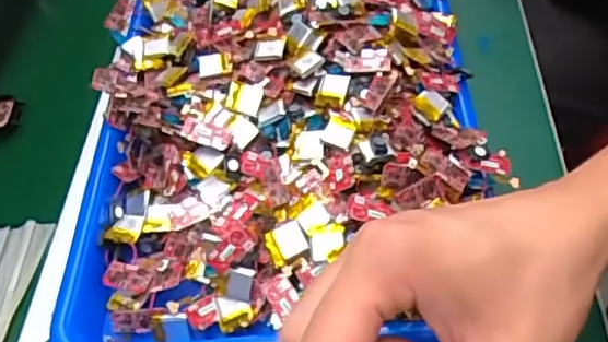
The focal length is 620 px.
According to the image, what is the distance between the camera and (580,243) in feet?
0.682

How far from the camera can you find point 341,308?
7.97 inches

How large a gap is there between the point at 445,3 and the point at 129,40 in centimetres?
23.8

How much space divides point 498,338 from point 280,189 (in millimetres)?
197

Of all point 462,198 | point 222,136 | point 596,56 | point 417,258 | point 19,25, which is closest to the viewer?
point 417,258

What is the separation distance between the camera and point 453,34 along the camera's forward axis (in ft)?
1.410

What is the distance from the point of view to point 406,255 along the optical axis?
200 mm

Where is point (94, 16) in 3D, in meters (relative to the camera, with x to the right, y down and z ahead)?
(-0.435, -0.326, 1.358)

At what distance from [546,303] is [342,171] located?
0.560 ft

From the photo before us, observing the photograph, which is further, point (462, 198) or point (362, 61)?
point (362, 61)

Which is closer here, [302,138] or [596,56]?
[302,138]

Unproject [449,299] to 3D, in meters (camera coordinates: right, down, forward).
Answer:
(0.048, 0.042, 0.200)

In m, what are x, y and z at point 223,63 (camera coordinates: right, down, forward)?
(-0.052, -0.072, 0.420)

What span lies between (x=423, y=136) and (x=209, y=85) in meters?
0.146

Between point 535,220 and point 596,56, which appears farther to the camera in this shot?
point 596,56

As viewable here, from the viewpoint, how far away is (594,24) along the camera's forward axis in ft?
2.332

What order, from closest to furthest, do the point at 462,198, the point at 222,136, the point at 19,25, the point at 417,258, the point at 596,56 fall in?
the point at 417,258 → the point at 462,198 → the point at 222,136 → the point at 596,56 → the point at 19,25

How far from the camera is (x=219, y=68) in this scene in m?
0.419

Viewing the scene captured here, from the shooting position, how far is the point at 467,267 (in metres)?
0.198

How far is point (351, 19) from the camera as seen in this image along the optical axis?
423 mm

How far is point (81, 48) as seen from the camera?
1.413 meters

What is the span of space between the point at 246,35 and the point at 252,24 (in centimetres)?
1.6

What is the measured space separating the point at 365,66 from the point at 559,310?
23.6cm
